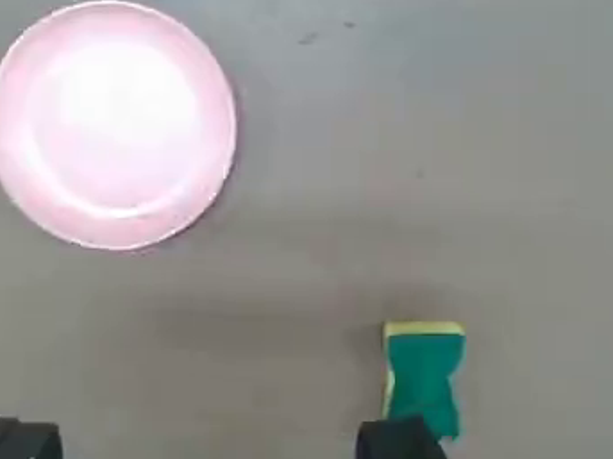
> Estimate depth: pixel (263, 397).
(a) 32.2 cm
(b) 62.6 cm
(b) 62.6 cm
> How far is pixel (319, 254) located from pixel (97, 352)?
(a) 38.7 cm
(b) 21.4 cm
(b) 21.4 cm
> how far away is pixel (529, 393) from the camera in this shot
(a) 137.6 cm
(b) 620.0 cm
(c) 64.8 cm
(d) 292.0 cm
(c) 64.8 cm
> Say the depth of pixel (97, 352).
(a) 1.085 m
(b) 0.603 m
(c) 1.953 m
(b) 0.603 m
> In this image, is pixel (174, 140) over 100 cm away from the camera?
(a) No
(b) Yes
(a) No
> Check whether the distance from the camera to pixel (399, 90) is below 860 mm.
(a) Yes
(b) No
(a) Yes
